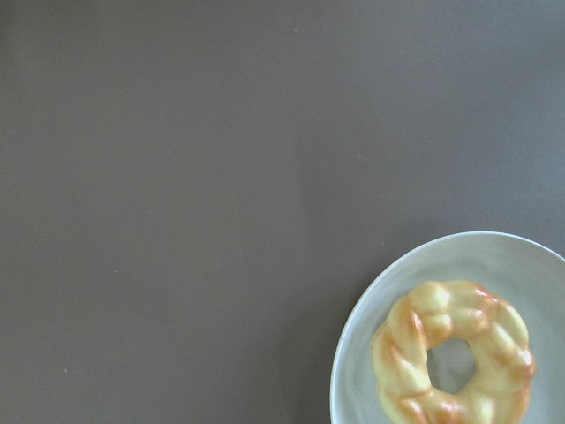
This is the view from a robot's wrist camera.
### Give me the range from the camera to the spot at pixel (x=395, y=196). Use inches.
11.5 in.

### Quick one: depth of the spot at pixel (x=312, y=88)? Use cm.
29.3 cm.

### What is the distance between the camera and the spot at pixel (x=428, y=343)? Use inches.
10.1 in.

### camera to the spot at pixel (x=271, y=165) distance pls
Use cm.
28.3 cm.

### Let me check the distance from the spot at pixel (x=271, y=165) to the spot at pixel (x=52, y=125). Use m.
0.146 m.

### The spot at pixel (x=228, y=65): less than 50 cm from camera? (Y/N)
Y.

